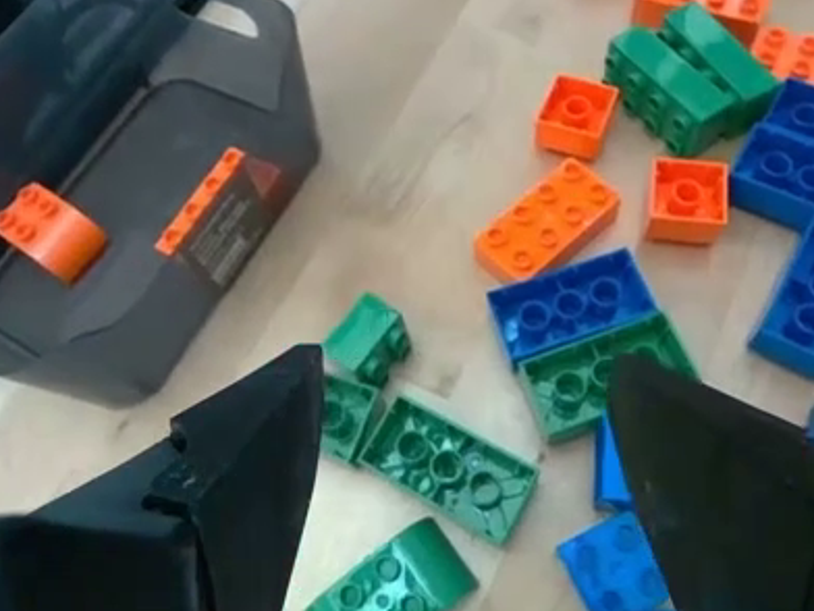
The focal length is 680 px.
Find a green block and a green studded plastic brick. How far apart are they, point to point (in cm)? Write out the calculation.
Green block: at (410, 580), depth ~ 25.5 cm
Green studded plastic brick: at (424, 452), depth ~ 27.2 cm
Offset in the image plane ~ 4.5 cm
Depth offset = 27.2 - 25.5 = 1.7 cm
Distance = sqrt(offset in the image plane**2 + depth offset**2) = sqrt(4.5**2 + 1.7**2) = 4.8 cm
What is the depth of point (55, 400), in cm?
32.5
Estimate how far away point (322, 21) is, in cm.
41.3
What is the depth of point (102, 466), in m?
0.307
